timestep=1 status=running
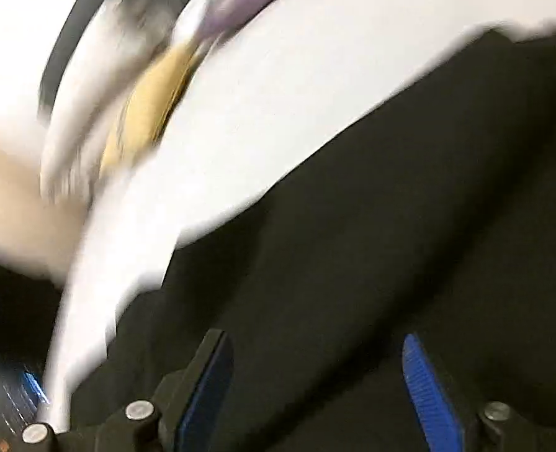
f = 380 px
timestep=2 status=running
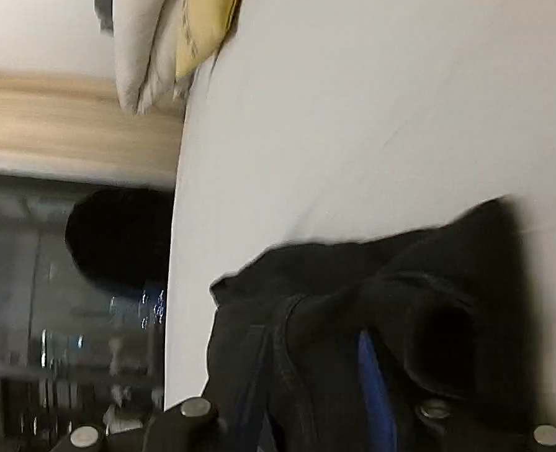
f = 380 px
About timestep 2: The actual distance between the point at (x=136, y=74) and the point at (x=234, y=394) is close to 6 feet.
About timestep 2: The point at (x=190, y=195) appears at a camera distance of 3 feet.
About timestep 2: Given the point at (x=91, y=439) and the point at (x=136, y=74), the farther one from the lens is the point at (x=136, y=74).
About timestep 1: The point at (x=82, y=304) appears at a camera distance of 3 feet.
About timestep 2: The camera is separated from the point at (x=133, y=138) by 8 feet.
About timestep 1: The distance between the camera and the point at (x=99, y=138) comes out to 5 feet.
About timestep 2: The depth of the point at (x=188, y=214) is 3 feet.
